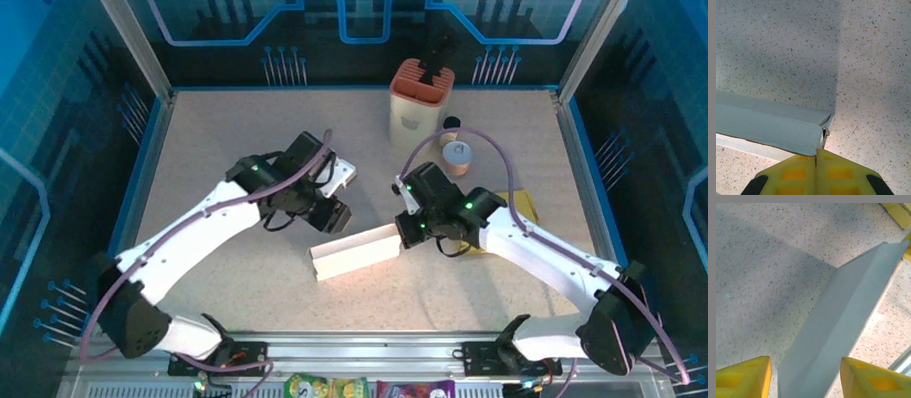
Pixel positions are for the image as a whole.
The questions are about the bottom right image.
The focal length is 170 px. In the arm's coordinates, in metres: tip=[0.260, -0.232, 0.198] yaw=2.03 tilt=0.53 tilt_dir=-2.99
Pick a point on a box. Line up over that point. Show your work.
Box: at (837, 330)
Spot straight below the gripper: (786, 328)
Gap right in the picture ≈ 0.040 m
Gap up in the picture ≈ 0.013 m
Picture right, in the arm's axes = (cos(yaw), sin(yaw)) = (cos(2.03), sin(2.03)) = (-0.443, 0.896)
Picture up, in the arm's axes = (-sin(yaw), cos(yaw)) = (-0.896, -0.443)
Move = gap right × picture right + gap up × picture up = 0.040 × (-0.443, 0.896) + 0.013 × (-0.896, -0.443) = (-0.029, 0.030) m
New position = tip + move = (0.260, -0.232) + (-0.029, 0.030) = (0.231, -0.202) m
Distance to move = √((-0.029)² + 0.030²) = 0.042 m
Lined up before moving (within 0.02 m)? 0.042 ≥ 0.02, so no
